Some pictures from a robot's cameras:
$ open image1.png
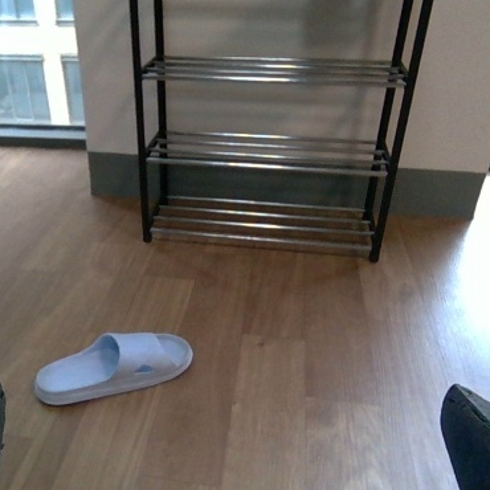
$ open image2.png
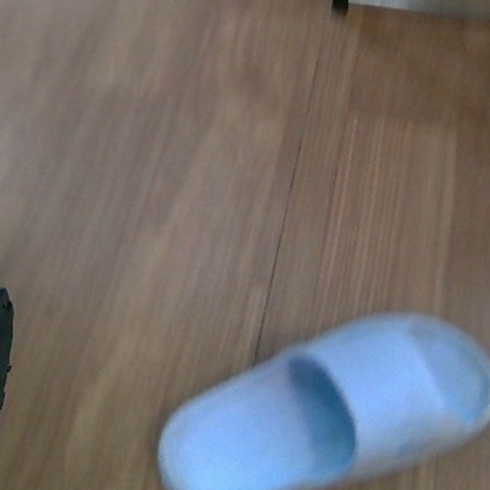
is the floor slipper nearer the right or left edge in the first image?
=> Left
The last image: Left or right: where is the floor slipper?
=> Right
